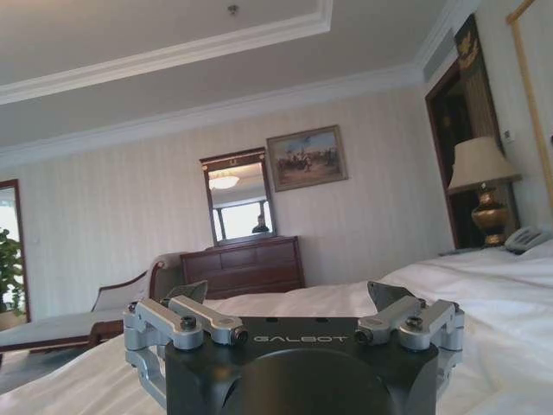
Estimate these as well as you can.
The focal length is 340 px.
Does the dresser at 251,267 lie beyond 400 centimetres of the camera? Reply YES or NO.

NO.

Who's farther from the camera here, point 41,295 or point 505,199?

Point 41,295.

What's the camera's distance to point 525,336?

Roughly 61 centimetres.

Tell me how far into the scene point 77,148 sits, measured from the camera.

Roughly 383 centimetres.

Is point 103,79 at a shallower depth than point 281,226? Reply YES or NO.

YES.

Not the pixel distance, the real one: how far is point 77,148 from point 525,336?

Roughly 430 centimetres.

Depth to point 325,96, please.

Roughly 357 centimetres.

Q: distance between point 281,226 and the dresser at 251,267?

Roughly 63 centimetres.

